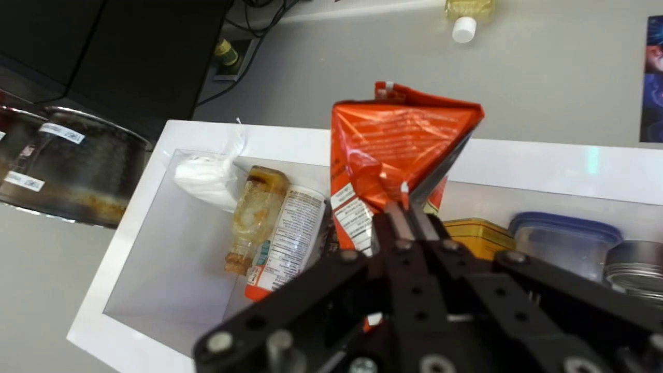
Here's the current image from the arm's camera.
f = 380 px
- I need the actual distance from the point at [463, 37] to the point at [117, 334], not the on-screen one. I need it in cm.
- Roughly 59.7 centimetres.
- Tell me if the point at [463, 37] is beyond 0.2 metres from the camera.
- Yes
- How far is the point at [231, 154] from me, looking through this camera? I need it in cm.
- Its depth is about 42.6 centimetres.
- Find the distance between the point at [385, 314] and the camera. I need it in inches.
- Approximately 4.8 inches.
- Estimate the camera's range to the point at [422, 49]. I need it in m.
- Depth: 0.621 metres.
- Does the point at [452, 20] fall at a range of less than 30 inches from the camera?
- Yes
